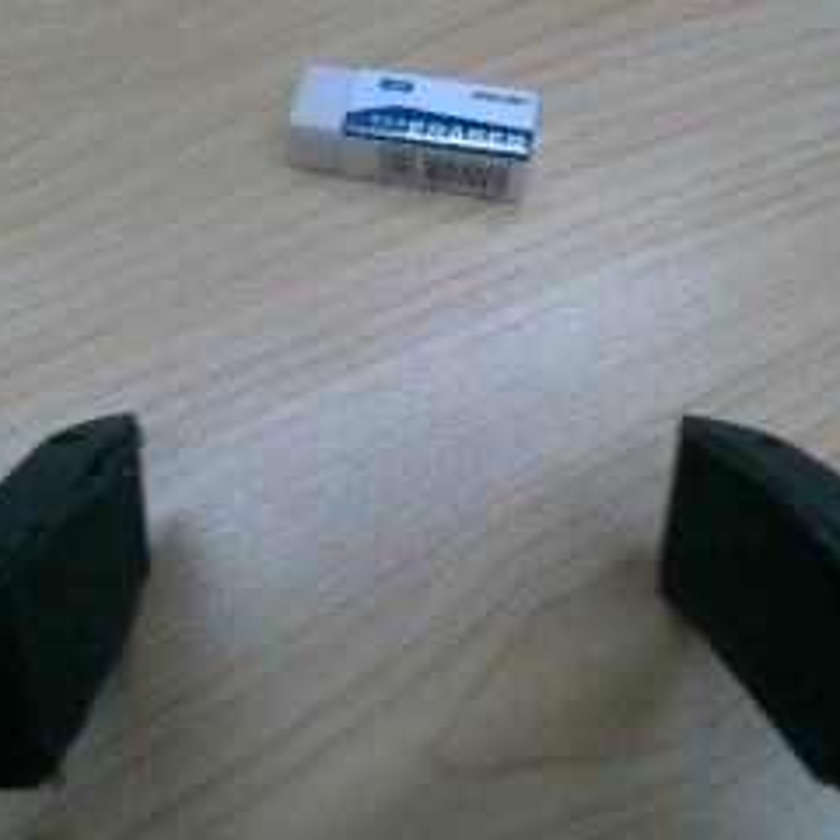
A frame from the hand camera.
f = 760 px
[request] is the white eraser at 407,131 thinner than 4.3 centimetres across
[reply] yes
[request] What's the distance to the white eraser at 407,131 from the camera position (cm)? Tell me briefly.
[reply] The z-distance from the camera to the white eraser at 407,131 is 13.0 centimetres.
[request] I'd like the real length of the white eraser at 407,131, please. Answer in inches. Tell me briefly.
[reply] The actual length of the white eraser at 407,131 is close to 1.7 inches.
